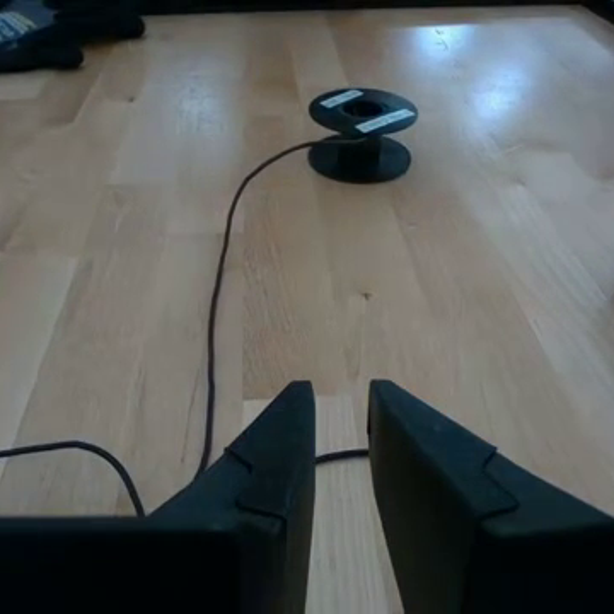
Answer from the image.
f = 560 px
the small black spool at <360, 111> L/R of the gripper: right
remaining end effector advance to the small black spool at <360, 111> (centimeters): 28
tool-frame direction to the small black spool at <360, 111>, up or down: up
